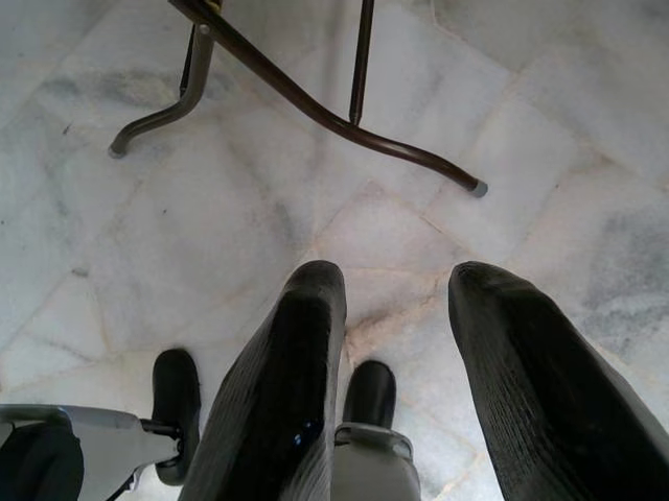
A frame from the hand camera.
The distance between the lens and the spot at pixel x=480, y=201 is 68.9 cm.
Measured point to point, the spot at pixel x=504, y=248 and the spot at pixel x=17, y=339 are 84.4 cm apart.
In this image, the depth of the spot at pixel x=17, y=339 is roughly 73.4 cm.
In camera coordinates, the spot at pixel x=201, y=31 has a depth of 42.5 cm.
The vector from the spot at pixel x=504, y=126 to the spot at pixel x=250, y=167 has a length of 44.4 cm.
The spot at pixel x=270, y=172 is at a depth of 74.2 cm.
